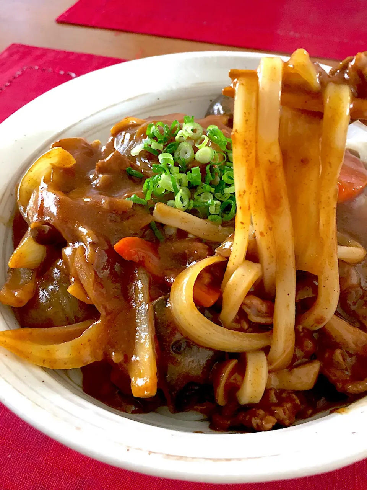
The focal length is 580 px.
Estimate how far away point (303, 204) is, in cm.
22.9
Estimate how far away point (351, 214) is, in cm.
28.3
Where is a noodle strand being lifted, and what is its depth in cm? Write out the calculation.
Position in the image: (276, 212)
Endpoints: (267, 57), (286, 366)
Size in pixels = sqrt((286 - 267)^2 + (366 - 57)^2) = 310 px
Physical size ≈ 12.0 cm
Distance = focal length * physical size / size in pixels = 580 * 12.0 / 310 = 22.5 cm
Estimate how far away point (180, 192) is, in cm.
26.9
